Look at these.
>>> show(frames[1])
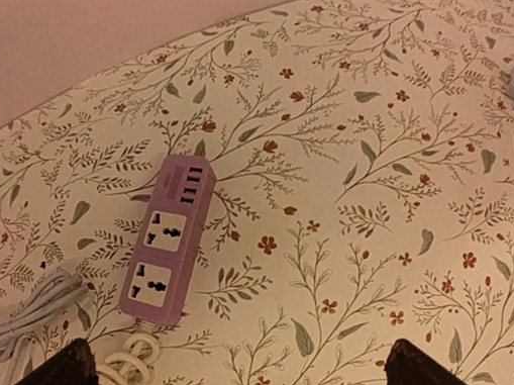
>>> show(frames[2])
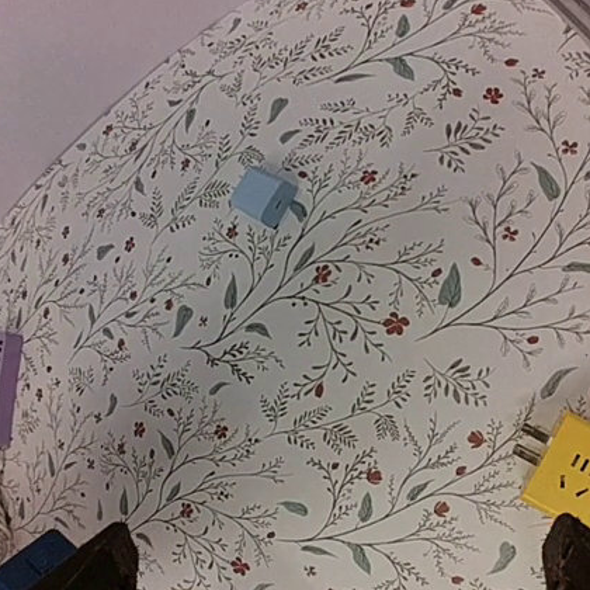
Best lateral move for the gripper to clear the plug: left.
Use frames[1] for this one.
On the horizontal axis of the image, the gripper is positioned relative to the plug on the right.
